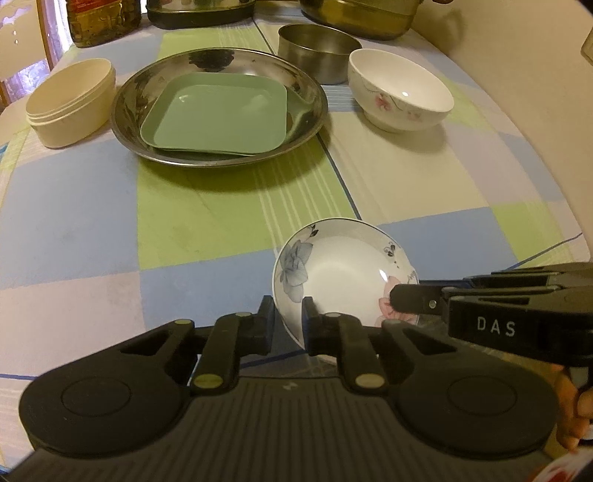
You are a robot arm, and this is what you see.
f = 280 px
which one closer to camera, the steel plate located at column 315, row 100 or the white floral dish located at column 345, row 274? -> The white floral dish.
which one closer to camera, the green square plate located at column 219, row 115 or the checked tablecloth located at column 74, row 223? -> The checked tablecloth.
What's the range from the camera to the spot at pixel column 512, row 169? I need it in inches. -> 12.2 in.
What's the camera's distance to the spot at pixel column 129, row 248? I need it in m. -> 0.180 m.
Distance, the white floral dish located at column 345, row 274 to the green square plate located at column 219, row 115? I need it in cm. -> 19.8 cm.
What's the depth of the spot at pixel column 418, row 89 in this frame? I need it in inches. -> 10.8 in.
